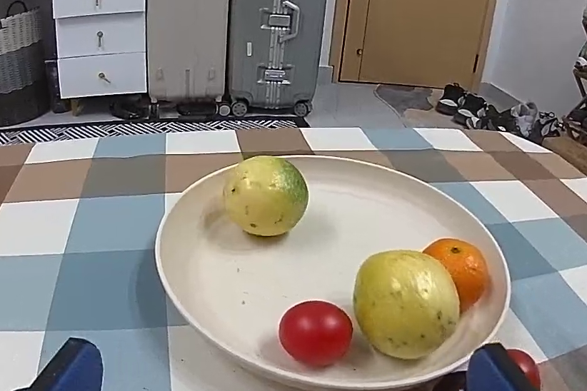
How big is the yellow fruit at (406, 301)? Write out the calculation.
Real span ≈ 5.9 cm
Endpoints: (406, 250), (406, 359)
Apparent span = 359 - 250 = 109 px
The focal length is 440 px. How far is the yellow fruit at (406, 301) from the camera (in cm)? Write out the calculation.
Depth = focal length · real span / apparent span = 440 · 5.9 / 109 = 23.8 cm
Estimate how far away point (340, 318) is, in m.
0.226
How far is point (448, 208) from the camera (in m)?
0.345
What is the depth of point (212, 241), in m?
0.317
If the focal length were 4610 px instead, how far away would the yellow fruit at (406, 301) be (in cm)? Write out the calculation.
Depth = focal length · real span / apparent span = 4610 · 5.9 / 109 = 249.5 cm
